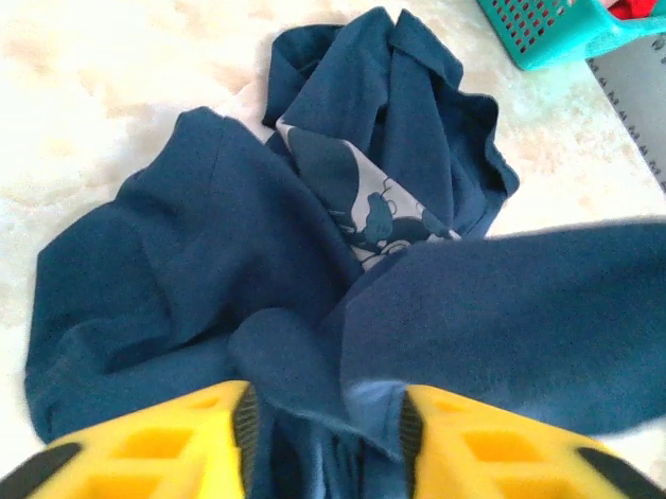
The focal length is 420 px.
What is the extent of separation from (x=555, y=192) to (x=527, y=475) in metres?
0.438

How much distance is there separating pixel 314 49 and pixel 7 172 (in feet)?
0.768

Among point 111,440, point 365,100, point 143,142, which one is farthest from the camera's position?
point 365,100

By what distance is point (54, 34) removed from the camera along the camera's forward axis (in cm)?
26.5

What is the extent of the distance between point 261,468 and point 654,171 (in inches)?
26.98

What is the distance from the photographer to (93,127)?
256mm

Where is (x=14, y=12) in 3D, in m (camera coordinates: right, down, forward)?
(-0.201, -0.150, 0.258)

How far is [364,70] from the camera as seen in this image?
306 millimetres

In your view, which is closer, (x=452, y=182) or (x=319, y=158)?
(x=319, y=158)

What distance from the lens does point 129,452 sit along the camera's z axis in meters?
0.067

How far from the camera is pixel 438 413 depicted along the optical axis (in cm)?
7.6

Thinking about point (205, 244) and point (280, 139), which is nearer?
point (205, 244)

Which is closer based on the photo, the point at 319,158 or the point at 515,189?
the point at 319,158

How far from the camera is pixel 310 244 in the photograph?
0.236 m

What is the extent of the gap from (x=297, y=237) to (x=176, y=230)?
0.064m

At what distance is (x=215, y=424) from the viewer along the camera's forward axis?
0.230 ft

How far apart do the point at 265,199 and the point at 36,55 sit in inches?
7.11

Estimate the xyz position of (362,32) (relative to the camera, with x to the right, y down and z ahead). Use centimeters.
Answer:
(2.2, -16.3, 31.3)

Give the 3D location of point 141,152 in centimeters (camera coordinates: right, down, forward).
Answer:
(-12.3, -6.3, 26.4)

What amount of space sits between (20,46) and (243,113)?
0.461ft

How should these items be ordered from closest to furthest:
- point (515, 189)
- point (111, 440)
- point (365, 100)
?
1. point (111, 440)
2. point (365, 100)
3. point (515, 189)

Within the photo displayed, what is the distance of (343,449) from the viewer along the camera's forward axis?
0.693 ft

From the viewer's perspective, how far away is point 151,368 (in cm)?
20.0
